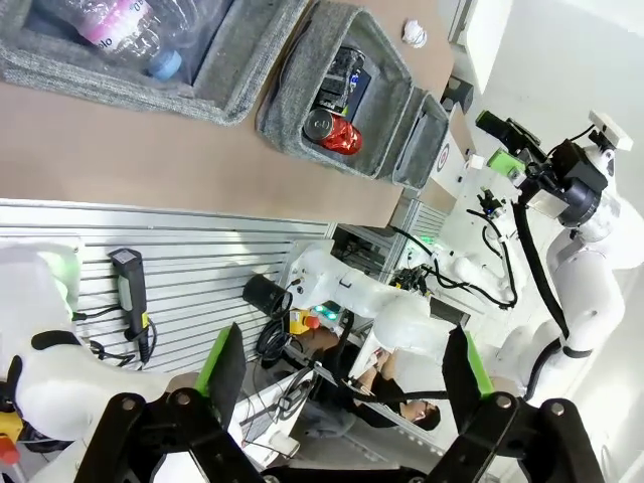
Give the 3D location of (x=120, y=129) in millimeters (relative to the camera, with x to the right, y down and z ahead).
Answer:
(-210, -120, 321)

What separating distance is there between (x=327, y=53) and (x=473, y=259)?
8.112 feet

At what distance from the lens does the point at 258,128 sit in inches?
19.20

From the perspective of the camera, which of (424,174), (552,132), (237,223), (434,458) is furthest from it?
(434,458)

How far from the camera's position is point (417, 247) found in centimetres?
209.8

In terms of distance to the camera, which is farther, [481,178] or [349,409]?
[481,178]

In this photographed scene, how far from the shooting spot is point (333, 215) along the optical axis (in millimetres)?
810

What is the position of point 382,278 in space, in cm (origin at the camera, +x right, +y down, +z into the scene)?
(33.5, 18.3, 210.1)

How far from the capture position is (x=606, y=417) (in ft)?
6.39

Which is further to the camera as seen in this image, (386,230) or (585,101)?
(585,101)

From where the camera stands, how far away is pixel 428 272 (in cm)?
225.8

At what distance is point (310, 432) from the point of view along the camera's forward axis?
2532mm

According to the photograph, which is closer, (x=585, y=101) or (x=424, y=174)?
(x=424, y=174)

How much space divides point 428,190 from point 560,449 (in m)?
2.05

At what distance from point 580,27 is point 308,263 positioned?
3.33 m

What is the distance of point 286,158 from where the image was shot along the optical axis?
57.9cm

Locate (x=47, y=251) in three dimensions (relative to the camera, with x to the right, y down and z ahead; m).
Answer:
(-0.396, 0.006, 0.416)

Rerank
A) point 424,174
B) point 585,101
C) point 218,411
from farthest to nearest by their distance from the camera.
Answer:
point 585,101, point 424,174, point 218,411

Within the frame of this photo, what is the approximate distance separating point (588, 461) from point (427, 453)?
4444 mm

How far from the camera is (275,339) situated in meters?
1.10

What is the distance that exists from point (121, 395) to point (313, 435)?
2.83 m

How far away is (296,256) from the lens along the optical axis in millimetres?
1030

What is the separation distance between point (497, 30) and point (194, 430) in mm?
1881
